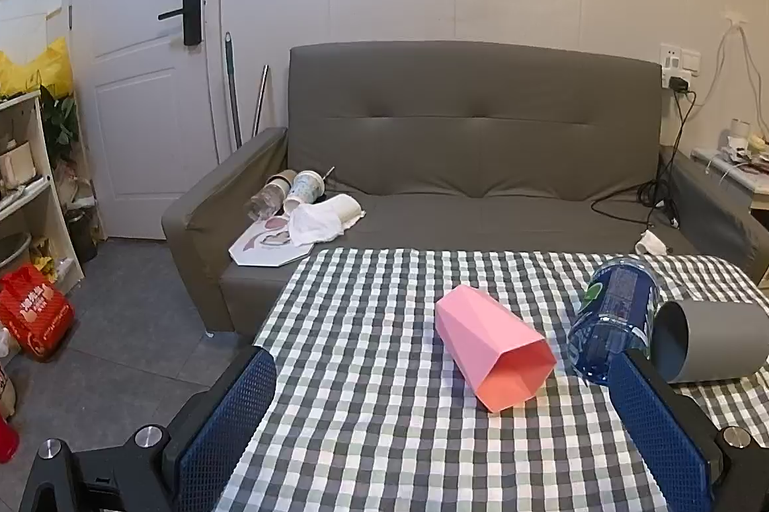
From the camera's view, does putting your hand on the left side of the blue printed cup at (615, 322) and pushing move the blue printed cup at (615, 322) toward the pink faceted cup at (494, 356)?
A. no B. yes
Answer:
A.
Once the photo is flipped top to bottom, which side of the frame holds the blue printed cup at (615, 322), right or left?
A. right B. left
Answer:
A.
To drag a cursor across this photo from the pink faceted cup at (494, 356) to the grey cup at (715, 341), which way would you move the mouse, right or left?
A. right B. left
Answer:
A.
